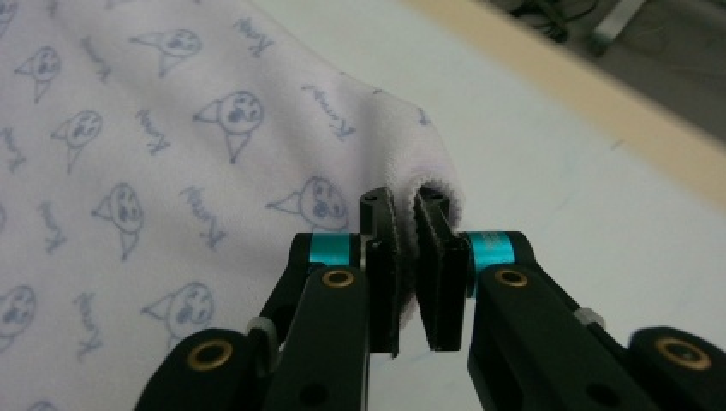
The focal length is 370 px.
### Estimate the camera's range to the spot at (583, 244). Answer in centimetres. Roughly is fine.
20 centimetres.

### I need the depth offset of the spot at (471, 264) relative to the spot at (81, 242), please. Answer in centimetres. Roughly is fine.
-9 centimetres.

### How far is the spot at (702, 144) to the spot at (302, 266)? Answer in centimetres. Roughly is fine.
29 centimetres.

